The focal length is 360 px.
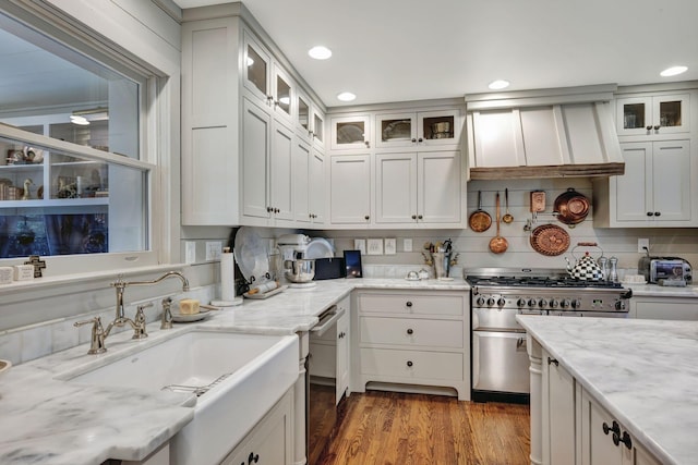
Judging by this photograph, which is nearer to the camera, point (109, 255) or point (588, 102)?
point (109, 255)

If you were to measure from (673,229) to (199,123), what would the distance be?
382 centimetres

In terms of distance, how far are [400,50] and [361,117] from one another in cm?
105

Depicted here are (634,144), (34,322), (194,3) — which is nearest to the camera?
(34,322)

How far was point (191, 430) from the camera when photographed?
85 centimetres

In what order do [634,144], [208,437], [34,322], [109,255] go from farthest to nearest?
[634,144]
[109,255]
[34,322]
[208,437]

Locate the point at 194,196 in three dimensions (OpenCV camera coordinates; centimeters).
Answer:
(-82, -19, 190)

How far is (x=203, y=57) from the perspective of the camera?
188 centimetres

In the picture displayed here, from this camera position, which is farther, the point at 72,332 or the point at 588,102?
the point at 588,102

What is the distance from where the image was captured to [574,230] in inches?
127

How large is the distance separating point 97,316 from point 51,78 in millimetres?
938

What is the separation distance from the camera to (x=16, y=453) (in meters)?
0.65

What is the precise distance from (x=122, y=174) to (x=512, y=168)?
268 centimetres

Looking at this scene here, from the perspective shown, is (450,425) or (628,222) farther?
(628,222)

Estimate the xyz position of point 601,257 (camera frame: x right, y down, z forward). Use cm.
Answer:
(222, 22, 314)

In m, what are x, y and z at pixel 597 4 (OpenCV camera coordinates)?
(1.29, -1.18, 1.85)

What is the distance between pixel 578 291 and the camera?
2.71 metres

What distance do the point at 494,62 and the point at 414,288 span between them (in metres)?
1.75

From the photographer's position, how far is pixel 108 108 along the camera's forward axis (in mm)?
1625

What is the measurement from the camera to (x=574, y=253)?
3.23 m

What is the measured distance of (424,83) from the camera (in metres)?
2.84

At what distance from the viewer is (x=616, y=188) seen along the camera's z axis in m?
2.94

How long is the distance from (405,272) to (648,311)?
1883 millimetres
